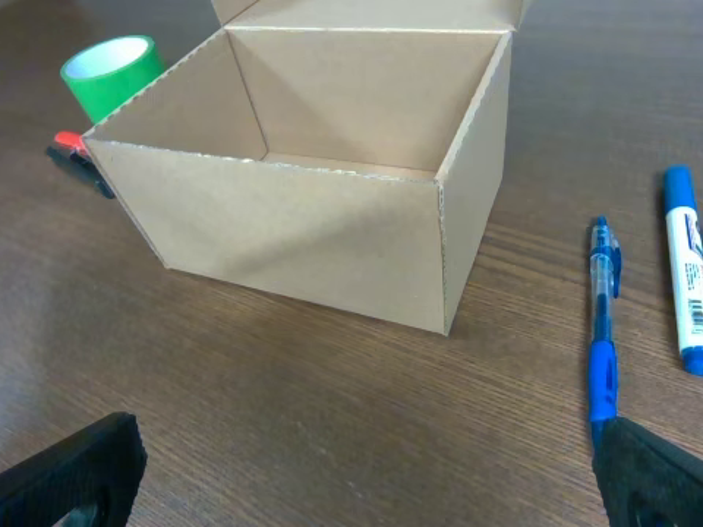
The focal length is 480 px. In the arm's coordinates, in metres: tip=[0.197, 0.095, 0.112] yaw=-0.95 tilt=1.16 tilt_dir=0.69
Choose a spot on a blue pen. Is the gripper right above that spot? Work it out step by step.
Blue pen: pixel (604, 253)
Spot straight below the gripper: below the image
Gap right in the image: about 0.111 m
Gap up in the image: about 0.140 m
Image right, in the arm's axes = (cos(yaw), sin(yaw)) = (cos(-0.95), sin(-0.95)) = (0.582, -0.813)
Image up, in the arm's axes = (-sin(yaw), cos(yaw)) = (0.813, 0.582)
Move = gap right * image right + gap up * image up = 0.111 * (0.582, -0.813) + 0.140 * (0.813, 0.582) = (0.178, -0.009) m
Target = tip + move = (0.197, 0.095) + (0.178, -0.009) = (0.375, 0.086) m
Distance to move = sqrt(0.178^2 + (-0.009)^2) = 0.178 m
Lined up (within 0.02 m)? 0.178 >= 0.02, so no
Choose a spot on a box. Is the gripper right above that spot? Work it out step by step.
Box: pixel (327, 79)
Spot straight below the gripper: below the image
Gap right in the image: about -0.040 m
Gap up in the image: about 0.266 m
Image right, in the arm's axes = (cos(yaw), sin(yaw)) = (cos(-0.95), sin(-0.95)) = (0.582, -0.813)
Image up, in the arm's axes = (-sin(yaw), cos(yaw)) = (0.813, 0.582)
Move = gap right * image right + gap up * image up = -0.040 * (0.582, -0.813) + 0.266 * (0.813, 0.582) = (0.193, 0.187) m
Target = tip + move = (0.197, 0.095) + (0.193, 0.187) = (0.390, 0.282) m
Distance to move = sqrt(0.193^2 + 0.187^2) = 0.269 m
Lined up (within 0.02 m)? 0.269 >= 0.02, so no
